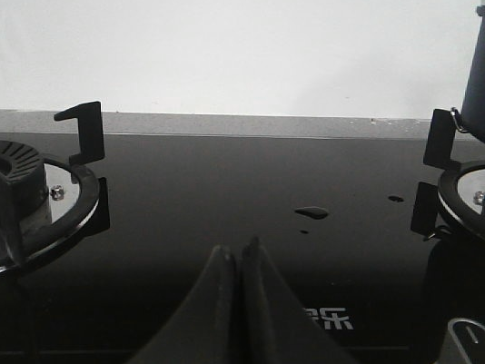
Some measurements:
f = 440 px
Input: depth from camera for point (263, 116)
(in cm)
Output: about 56.7cm
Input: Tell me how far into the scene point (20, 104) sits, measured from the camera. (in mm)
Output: about 544mm
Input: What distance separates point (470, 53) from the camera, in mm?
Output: about 550mm
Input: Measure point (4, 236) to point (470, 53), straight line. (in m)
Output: about 0.545m
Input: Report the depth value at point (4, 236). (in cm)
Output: about 27.0cm
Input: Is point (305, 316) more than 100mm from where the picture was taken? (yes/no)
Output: no
